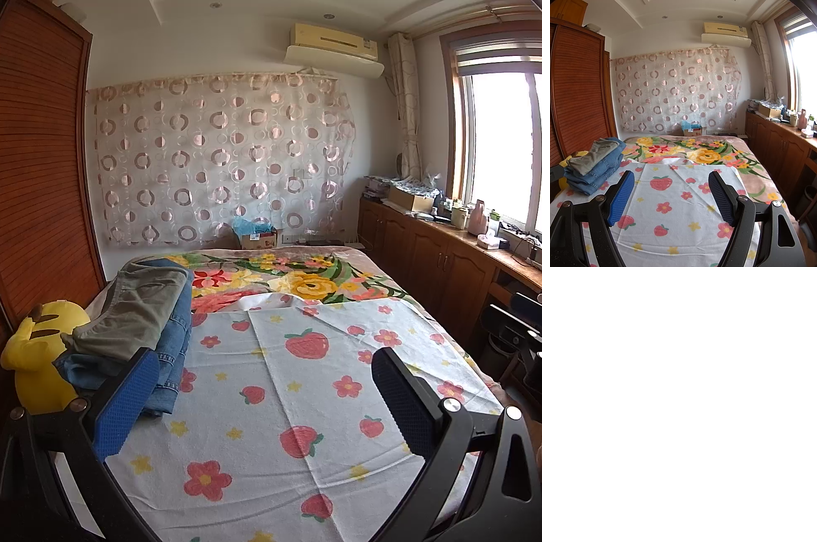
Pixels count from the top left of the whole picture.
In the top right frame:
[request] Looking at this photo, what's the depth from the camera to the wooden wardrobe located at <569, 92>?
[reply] 73.6cm
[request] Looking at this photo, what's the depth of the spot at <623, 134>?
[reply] 238.7cm
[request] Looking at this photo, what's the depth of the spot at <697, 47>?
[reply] 183.0cm
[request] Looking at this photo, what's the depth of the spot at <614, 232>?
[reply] 21.5cm
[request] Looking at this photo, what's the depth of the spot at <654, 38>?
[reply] 182.6cm
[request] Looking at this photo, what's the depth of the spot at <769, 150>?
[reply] 138.3cm
